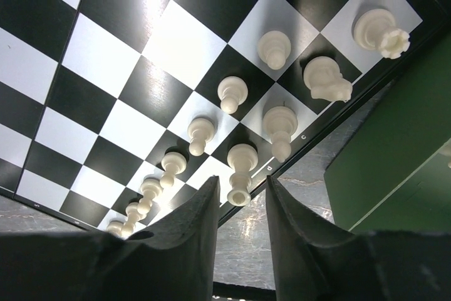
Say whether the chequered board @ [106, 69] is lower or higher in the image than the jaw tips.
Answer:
higher
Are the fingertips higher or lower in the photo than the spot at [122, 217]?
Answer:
higher
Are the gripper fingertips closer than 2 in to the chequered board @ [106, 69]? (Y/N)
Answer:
N
